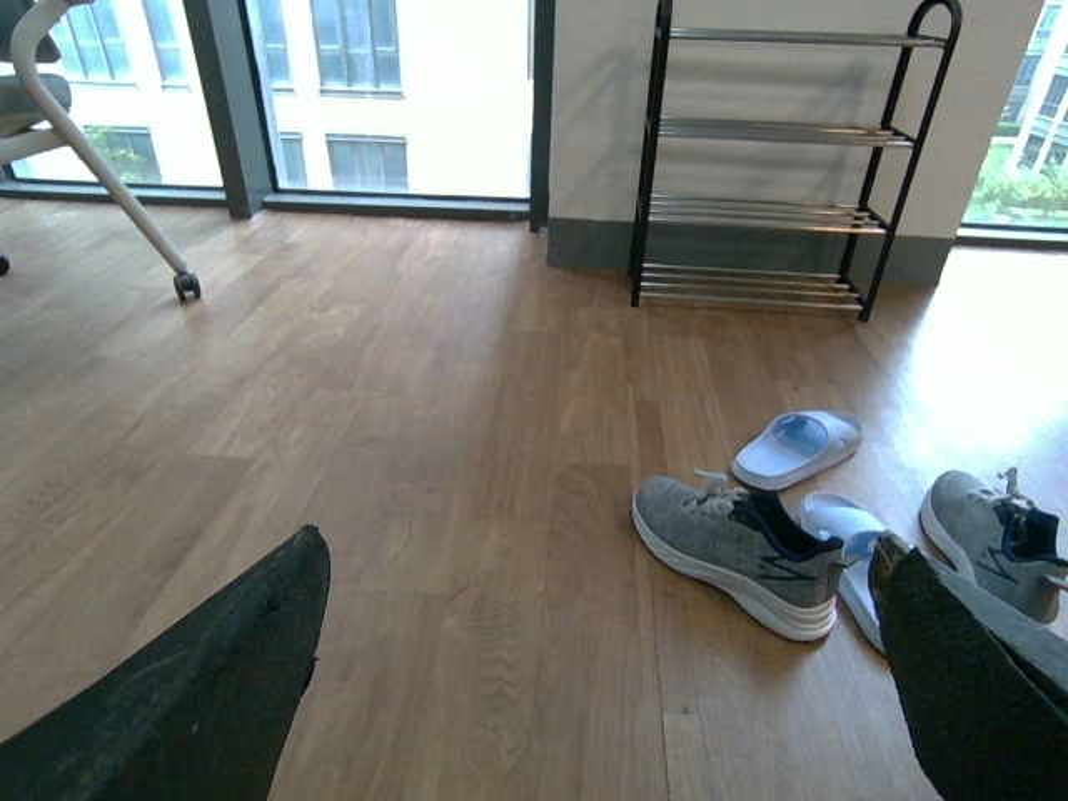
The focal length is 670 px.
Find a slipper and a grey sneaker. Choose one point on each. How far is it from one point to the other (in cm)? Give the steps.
Slipper: pixel (803, 443), depth ~ 91.6 cm
Grey sneaker: pixel (728, 538), depth ~ 71.7 cm
Gap across the image ~ 18.6 cm
Depth gap = 91.6 - 71.7 = 19.9 cm
Straight-line distance = sqrt(gap across the image**2 + depth gap**2) = sqrt(18.6**2 + 19.9**2) = 27.2 cm
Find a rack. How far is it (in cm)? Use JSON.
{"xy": [664, 282], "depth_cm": 148.3}
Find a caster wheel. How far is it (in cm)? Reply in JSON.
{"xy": [187, 282], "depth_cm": 141.8}
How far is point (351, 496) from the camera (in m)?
0.86
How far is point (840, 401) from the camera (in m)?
1.06
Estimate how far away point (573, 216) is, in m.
1.47
